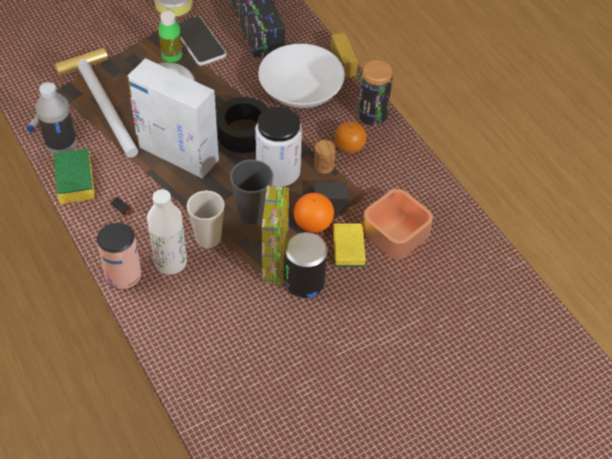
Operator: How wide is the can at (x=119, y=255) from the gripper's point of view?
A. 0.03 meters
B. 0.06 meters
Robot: B
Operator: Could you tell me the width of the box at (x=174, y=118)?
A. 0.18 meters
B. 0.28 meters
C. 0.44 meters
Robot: A
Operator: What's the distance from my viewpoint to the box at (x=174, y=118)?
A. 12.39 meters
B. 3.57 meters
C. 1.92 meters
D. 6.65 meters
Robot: C
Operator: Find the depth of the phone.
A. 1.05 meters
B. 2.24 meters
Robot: B
